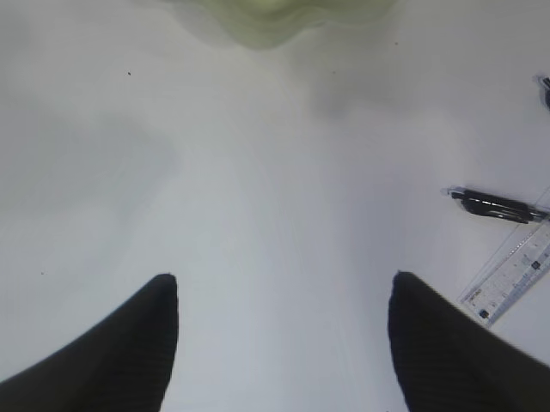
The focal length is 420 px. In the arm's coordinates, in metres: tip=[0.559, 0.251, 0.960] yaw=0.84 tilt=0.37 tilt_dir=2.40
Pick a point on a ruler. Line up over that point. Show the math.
Ruler: at (507, 279)
Spot straight below the gripper: (277, 235)
Gap right in the picture ≈ 0.165 m
Gap up in the picture ≈ -0.030 m
Picture right, in the arm's axes = (cos(yaw), sin(yaw)) = (cos(0.84), sin(0.84)) = (0.667, 0.745)
Picture up, in the arm's axes = (-sin(yaw), cos(yaw)) = (-0.745, 0.667)
Move = gap right × picture right + gap up × picture up = 0.165 × (0.667, 0.745) + (-0.030) × (-0.745, 0.667) = (0.132, 0.103) m
Goal = tip + move = (0.559, 0.251) + (0.132, 0.103) = (0.691, 0.354) m
Distance to move = √(0.132² + 0.103²) = 0.167 m
Lined up already (within 0.02 m)? 0.167 ≥ 0.02, so no
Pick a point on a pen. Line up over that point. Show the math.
Pen: at (479, 203)
Spot straight below the gripper: (277, 235)
Gap right in the picture ≈ 0.143 m
Gap up in the picture ≈ 0.025 m
Picture right, in the arm's axes = (cos(yaw), sin(yaw)) = (cos(0.84), sin(0.84)) = (0.667, 0.745)
Picture up, in the arm's axes = (-sin(yaw), cos(yaw)) = (-0.745, 0.667)
Move = gap right × picture right + gap up × picture up = 0.143 × (0.667, 0.745) + 0.025 × (-0.745, 0.667) = (0.077, 0.123) m
Goal = tip + move = (0.559, 0.251) + (0.077, 0.123) = (0.636, 0.374) m
Distance to move = √(0.077² + 0.123²) = 0.145 m
Lined up already (within 0.02 m)? 0.145 ≥ 0.02, so no
